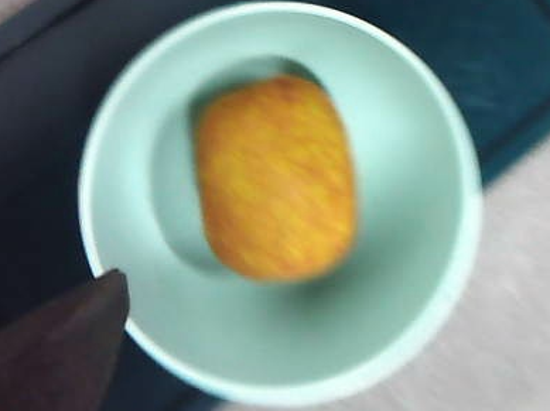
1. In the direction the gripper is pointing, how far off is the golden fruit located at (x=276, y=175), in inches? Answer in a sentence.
Only counting the approach direction, the golden fruit located at (x=276, y=175) is forward of the fingertip plane by 3.4in.
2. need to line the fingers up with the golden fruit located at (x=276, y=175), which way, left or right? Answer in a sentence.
Aligning the TCP with the golden fruit located at (x=276, y=175) requires a shift to the left.
